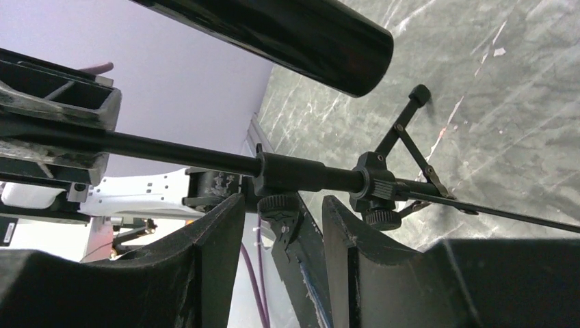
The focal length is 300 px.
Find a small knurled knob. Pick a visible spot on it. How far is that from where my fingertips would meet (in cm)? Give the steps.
Where the fingertips would meet: at (283, 200), depth ≈ 14.9 cm
Small knurled knob: at (278, 206), depth ≈ 16.0 cm
Ahead = object depth - fingertip depth = 16.0 - 14.9 = 1.1 cm
Right of the fingertips ≈ -0.3 cm
Down from the fingertips ≈ 0.5 cm
Straight-line distance = √(ahead² + right² + down²) = √(1.1² + (-0.3)² + 0.5²) = 1.2 cm
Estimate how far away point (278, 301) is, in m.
0.463
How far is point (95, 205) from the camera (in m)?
0.471
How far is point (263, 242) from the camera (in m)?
0.556
